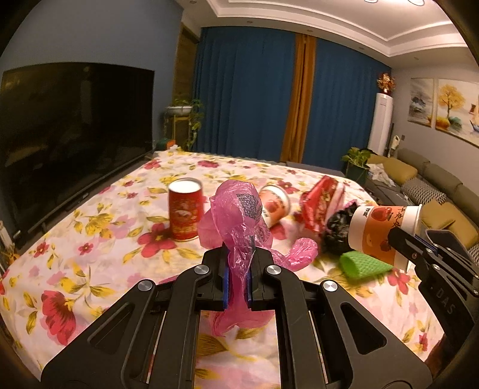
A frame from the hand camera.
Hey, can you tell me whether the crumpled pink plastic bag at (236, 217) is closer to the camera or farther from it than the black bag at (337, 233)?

closer

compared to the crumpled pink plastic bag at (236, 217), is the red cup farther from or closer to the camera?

farther

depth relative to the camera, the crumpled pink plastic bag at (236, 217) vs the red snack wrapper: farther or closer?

closer

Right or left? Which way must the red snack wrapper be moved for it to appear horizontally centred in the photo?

left

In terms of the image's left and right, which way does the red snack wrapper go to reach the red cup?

left

